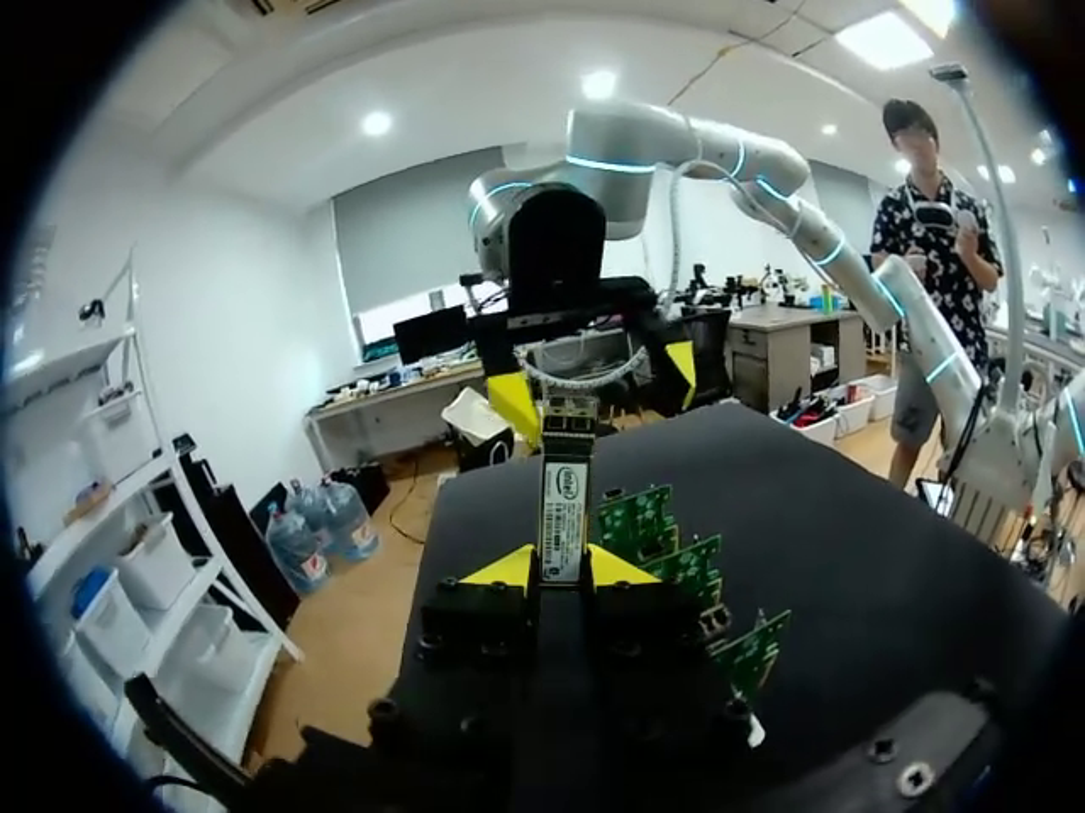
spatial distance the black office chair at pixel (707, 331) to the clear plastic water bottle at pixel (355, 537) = 233 centimetres
